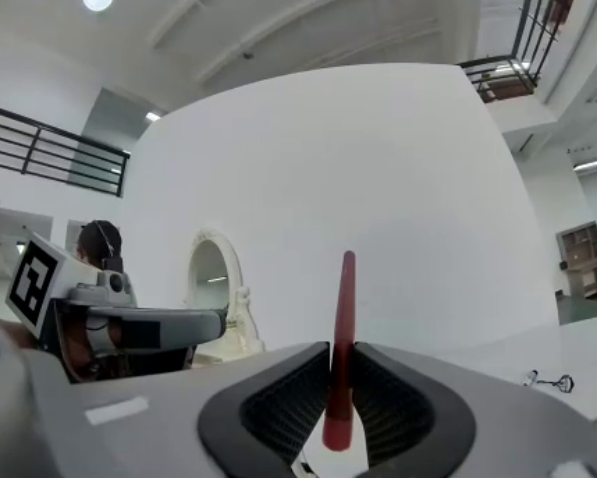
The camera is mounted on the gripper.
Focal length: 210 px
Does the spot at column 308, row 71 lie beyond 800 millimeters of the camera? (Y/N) Y
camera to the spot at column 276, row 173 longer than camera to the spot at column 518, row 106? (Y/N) N
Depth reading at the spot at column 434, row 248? The spot at column 434, row 248 sits about 712 millimeters away.
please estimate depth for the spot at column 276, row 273 I'd estimate 1102 millimeters.
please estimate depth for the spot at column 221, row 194 The depth is 1427 millimeters.
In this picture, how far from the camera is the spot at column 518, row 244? Depth: 530 millimeters.
